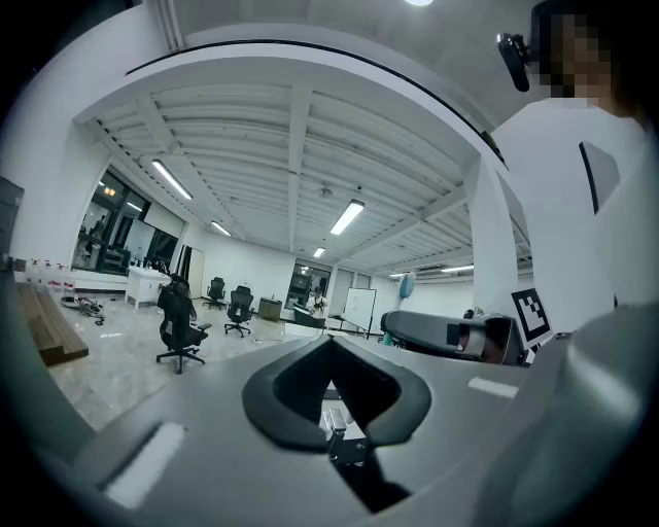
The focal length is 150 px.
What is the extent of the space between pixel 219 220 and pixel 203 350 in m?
3.887

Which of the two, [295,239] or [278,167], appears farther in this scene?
[295,239]

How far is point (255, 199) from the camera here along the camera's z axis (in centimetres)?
288.8

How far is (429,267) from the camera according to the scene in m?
4.146

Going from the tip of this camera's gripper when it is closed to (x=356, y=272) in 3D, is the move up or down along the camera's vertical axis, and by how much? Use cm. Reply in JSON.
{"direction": "down", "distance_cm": 34.1}

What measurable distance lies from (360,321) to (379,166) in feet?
10.800

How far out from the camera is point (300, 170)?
186.1 centimetres

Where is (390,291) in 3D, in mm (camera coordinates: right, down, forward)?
(2073, 1065, 4906)

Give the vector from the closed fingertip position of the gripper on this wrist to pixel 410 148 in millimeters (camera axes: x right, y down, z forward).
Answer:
(822, -1187, 1156)

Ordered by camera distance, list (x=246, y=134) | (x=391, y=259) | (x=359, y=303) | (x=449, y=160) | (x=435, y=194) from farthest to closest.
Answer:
(x=391, y=259) → (x=359, y=303) → (x=435, y=194) → (x=246, y=134) → (x=449, y=160)

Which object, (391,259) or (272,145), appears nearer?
(272,145)

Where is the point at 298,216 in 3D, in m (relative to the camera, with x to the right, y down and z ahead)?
(-0.666, -0.949, 3.274)

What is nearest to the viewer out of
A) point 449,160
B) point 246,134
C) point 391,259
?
point 449,160

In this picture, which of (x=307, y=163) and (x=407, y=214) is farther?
(x=407, y=214)

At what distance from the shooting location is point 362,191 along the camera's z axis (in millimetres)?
2133

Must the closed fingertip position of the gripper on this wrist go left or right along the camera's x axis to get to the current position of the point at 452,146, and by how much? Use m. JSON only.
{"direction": "right", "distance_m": 1.185}

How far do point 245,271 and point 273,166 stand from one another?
3.962 m

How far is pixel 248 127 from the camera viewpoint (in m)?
1.285

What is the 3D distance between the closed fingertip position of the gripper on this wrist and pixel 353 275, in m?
4.921

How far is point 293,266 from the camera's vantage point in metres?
4.991

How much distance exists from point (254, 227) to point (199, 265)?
9.362 ft

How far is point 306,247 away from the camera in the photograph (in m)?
4.846

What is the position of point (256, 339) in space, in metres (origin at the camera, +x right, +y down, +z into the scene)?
(-1.638, 1.814, 3.129)

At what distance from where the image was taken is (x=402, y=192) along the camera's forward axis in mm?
1951

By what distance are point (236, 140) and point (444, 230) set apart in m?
3.574

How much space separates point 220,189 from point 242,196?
19.87 inches

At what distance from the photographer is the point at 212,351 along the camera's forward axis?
6.663 ft
